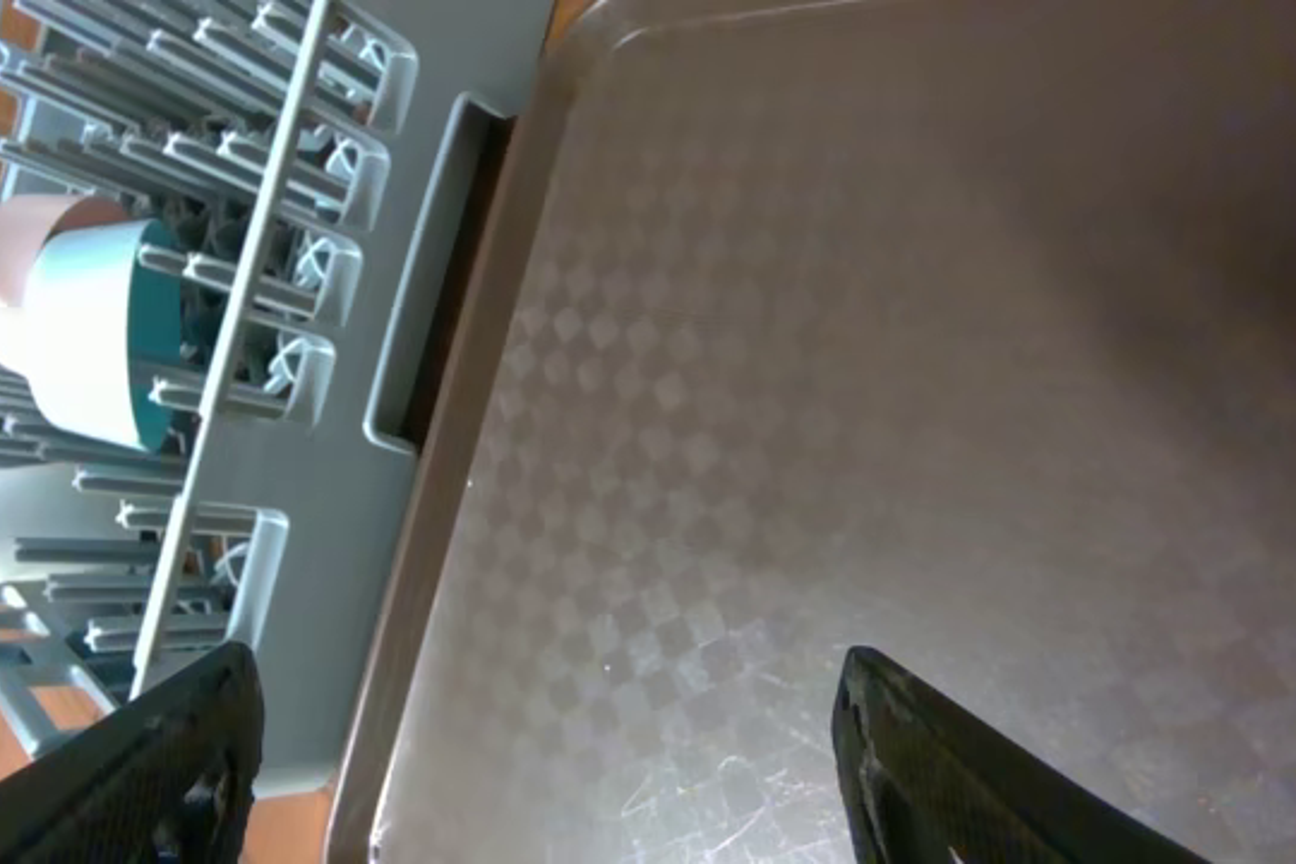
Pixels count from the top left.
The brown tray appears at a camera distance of 0.228 m.
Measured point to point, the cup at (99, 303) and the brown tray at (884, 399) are 0.321 m apart.
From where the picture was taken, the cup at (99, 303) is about 0.344 m away.
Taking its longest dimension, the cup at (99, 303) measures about 0.102 m.
